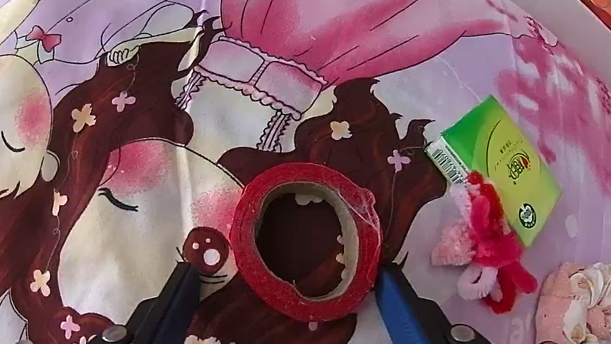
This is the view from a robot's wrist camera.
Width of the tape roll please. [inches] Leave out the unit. 2.1
